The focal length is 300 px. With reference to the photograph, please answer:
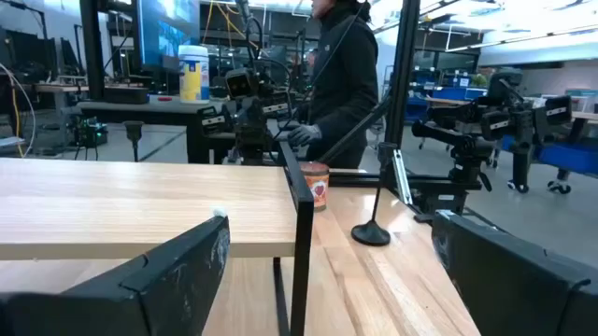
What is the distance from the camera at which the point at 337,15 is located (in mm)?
915

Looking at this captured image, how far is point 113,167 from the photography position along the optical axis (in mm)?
342

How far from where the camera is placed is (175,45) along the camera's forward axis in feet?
3.887

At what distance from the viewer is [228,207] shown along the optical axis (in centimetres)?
25.7

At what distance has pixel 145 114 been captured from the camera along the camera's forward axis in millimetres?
1031

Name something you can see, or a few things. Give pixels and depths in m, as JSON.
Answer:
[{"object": "person", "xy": [346, 75], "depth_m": 0.877}]

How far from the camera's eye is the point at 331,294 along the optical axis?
14.92 inches

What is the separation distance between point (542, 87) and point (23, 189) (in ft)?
16.600

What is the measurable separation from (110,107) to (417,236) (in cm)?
102.2

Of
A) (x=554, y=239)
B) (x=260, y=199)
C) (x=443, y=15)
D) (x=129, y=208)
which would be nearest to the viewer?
(x=129, y=208)

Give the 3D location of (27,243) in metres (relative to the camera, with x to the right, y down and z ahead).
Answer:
(-0.170, 0.045, 0.185)

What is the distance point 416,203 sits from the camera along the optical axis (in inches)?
33.12

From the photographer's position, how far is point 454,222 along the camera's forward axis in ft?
0.312

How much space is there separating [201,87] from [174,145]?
278.3 cm

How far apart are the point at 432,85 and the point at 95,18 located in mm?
3932

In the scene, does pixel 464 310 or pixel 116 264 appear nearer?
pixel 464 310

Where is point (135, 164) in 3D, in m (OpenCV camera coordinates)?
(-0.196, -0.007, 0.356)

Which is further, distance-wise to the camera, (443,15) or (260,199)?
(443,15)
